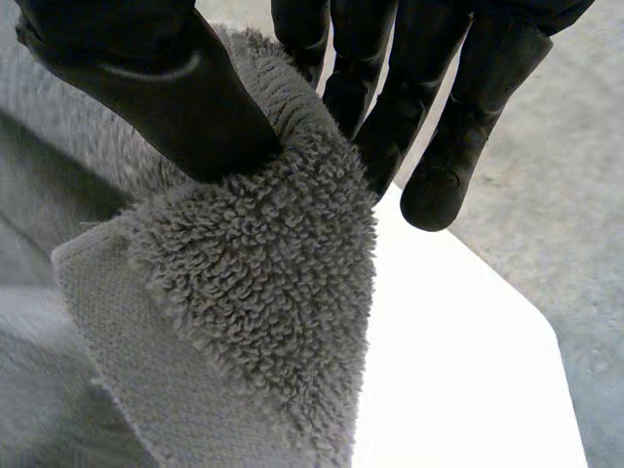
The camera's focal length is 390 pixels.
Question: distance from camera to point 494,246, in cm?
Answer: ~65.1 cm

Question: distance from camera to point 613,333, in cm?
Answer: ~60.6 cm

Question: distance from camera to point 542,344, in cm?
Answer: ~53.1 cm

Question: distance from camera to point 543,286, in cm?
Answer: ~63.4 cm

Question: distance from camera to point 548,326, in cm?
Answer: ~60.0 cm

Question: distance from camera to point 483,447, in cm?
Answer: ~30.4 cm

